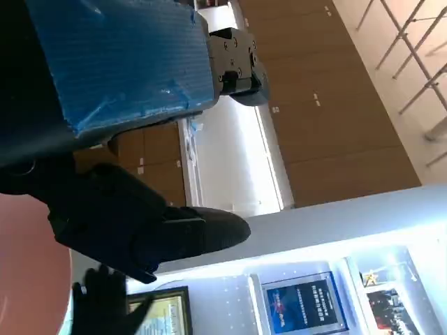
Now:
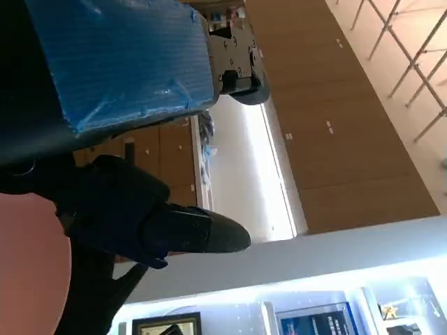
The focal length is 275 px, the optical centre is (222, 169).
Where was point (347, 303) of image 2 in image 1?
[330, 272]
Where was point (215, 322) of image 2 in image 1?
[203, 295]
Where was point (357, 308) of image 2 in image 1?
[340, 276]
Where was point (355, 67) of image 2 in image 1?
[344, 37]
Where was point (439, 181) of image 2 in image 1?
[422, 153]
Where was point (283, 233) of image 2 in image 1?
[270, 207]
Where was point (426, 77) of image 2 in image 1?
[414, 47]
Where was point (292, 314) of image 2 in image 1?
[277, 284]
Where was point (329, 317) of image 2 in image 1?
[313, 286]
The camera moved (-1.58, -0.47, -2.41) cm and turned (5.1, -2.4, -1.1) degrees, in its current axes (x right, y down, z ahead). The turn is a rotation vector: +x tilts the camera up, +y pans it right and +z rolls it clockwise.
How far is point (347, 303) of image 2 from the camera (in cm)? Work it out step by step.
Same point in image 1: (330, 272)
Lens distortion: small
Without the rotation = (330, 272) rotated by (-5.1, 2.4, 1.1) degrees = (346, 305)
Parallax in y = 305 - 303 = 2 px, too small to triangulate
Depth ≈ 101.0 cm
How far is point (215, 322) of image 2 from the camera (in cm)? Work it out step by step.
Same point in image 1: (203, 295)
Lens distortion: small
Without the rotation = (203, 295) rotated by (-5.1, 2.4, 1.1) degrees = (211, 325)
Parallax in x = 211 - 215 = -4 px, too small to triangulate
Depth ≈ 109.5 cm
